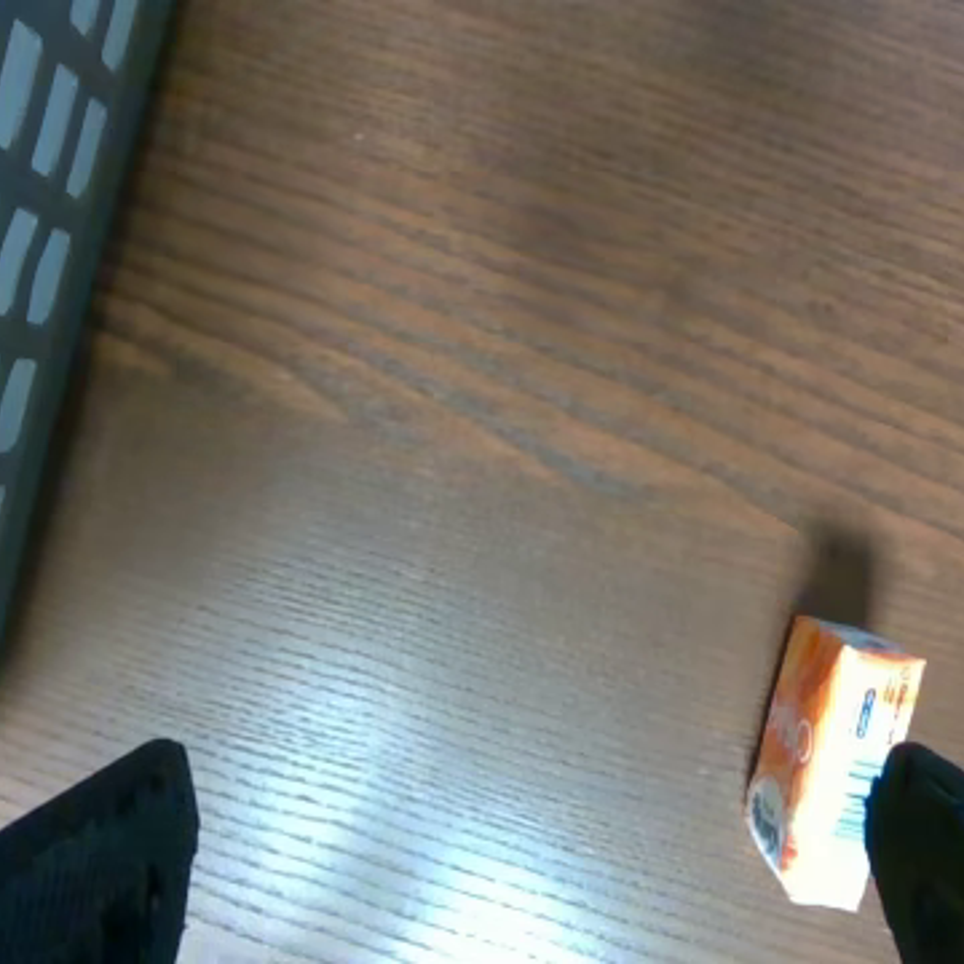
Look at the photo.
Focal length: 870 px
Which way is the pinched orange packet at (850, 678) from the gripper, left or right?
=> Right, that's it.
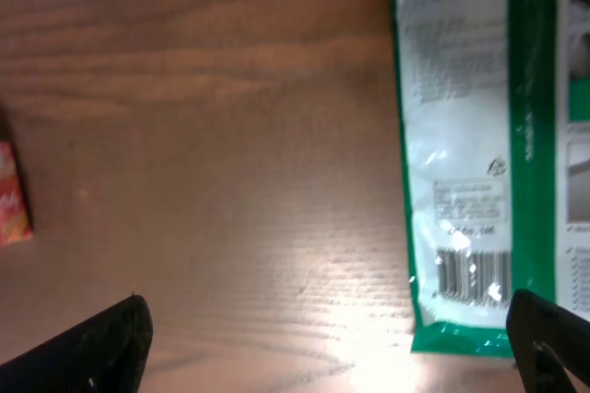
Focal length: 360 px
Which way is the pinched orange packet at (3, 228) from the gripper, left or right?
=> Left, that's it.
